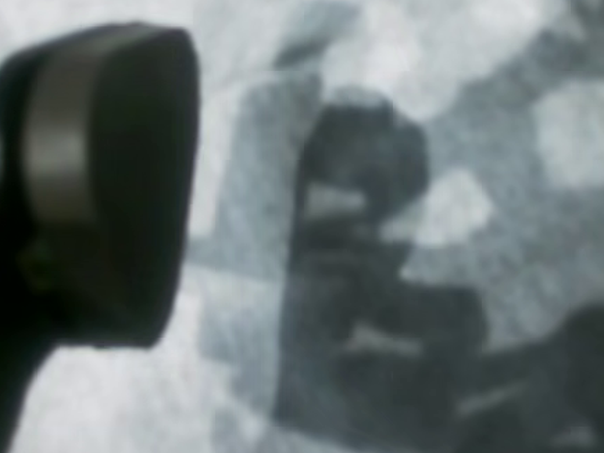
Input: Find the real distance, not the image one, between the spot at pixel column 49, row 441 and the spot at pixel column 192, row 443. A rough figure will do.
Output: Around 3 centimetres.
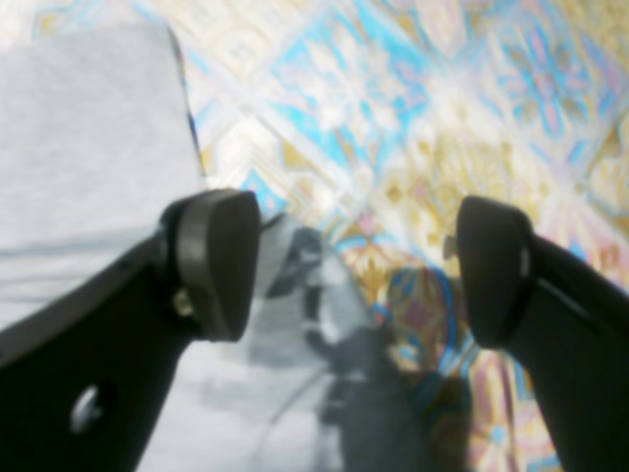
Input: Find the real distance, not the image one, between the spot at pixel column 9, row 170 and the spot at pixel column 555, row 235. A rough figure will do.
Output: Around 29 centimetres.
